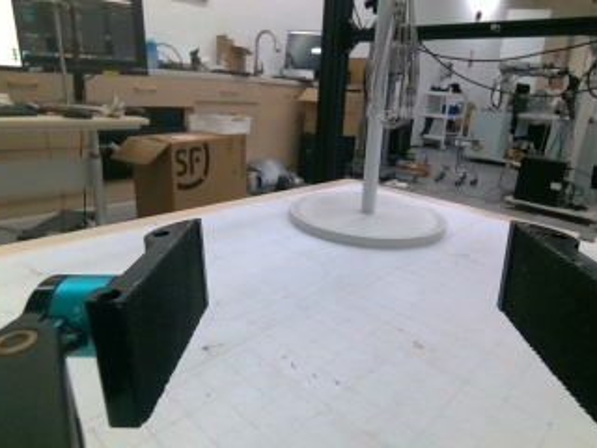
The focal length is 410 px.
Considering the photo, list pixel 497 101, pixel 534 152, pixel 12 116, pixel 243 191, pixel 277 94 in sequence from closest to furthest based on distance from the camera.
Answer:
pixel 12 116
pixel 243 191
pixel 277 94
pixel 534 152
pixel 497 101

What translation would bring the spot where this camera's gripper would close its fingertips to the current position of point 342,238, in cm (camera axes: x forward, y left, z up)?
(35.3, -3.7, -0.9)

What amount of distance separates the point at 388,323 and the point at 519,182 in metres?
2.983

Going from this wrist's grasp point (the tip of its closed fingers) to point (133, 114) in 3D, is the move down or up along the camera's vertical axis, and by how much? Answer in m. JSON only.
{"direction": "up", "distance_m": 0.471}

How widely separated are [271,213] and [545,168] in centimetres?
280.2

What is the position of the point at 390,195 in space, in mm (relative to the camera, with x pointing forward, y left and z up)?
(703, -162, 51)

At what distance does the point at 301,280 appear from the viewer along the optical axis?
37.5 cm

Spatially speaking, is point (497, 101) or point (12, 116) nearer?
point (12, 116)

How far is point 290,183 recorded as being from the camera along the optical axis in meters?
2.625

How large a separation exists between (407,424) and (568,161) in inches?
122.60

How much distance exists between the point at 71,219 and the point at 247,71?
6.199 ft

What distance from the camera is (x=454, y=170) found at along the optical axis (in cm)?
394.8

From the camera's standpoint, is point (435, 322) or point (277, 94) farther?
point (277, 94)

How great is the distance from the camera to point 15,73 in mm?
2164

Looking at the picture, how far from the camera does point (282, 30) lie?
139.80 inches

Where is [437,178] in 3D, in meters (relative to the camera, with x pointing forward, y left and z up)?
(3.632, -1.266, 0.416)

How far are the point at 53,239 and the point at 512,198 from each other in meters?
3.076

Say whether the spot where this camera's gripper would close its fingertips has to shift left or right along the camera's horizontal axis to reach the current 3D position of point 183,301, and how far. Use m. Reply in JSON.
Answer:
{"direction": "left", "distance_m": 0.036}

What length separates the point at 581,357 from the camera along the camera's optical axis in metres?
0.073

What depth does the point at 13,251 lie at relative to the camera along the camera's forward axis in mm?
396

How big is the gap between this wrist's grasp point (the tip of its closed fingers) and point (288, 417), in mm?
144

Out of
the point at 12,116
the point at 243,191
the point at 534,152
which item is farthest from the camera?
the point at 534,152

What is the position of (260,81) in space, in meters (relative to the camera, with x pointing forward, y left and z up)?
(3.134, 0.291, 1.102)

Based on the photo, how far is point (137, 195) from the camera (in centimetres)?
200.5

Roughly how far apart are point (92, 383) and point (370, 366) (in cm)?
16.7

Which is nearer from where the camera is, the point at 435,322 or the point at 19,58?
the point at 435,322

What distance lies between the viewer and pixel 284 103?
10.923ft
